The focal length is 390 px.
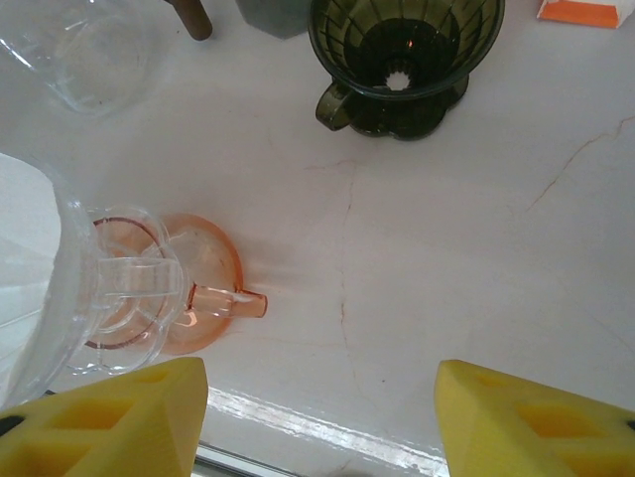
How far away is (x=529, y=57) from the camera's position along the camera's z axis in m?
0.277

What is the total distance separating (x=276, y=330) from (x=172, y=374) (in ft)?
0.689

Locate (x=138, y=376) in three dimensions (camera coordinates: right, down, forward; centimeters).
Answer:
(-3.6, 2.8, 7.9)

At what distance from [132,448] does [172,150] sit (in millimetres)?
295

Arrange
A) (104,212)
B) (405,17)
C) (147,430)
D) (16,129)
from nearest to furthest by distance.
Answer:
1. (147,430)
2. (405,17)
3. (104,212)
4. (16,129)

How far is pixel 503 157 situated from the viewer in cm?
27.2

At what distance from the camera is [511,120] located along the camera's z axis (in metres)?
0.274

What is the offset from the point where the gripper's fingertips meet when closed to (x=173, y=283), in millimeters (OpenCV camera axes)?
(-59, -15, 64)

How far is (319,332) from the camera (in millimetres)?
280

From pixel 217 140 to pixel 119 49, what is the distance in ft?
0.437

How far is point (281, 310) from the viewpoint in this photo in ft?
0.942

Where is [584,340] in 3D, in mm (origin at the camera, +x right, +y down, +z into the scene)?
(173, 65, 248)

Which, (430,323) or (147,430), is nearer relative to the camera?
(147,430)

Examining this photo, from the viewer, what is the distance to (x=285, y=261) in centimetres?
29.1

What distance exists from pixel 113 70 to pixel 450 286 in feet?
1.097

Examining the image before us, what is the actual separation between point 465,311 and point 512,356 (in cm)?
4.0

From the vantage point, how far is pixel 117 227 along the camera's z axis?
221 millimetres

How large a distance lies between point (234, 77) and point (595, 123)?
26.9 centimetres

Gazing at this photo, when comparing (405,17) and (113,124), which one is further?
(113,124)

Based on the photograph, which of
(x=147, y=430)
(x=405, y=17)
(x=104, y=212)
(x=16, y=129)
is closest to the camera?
(x=147, y=430)

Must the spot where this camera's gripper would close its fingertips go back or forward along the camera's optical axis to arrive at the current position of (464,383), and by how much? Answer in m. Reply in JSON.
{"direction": "back", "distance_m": 0.017}

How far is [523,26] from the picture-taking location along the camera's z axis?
0.281m

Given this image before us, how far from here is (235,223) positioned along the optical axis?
302mm

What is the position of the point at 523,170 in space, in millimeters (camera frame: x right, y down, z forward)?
(144, -47, 268)

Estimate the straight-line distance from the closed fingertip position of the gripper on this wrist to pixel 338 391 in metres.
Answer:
0.194

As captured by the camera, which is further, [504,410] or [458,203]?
[458,203]

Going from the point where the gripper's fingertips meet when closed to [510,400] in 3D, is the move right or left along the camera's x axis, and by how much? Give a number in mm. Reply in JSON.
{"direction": "right", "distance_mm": 34}
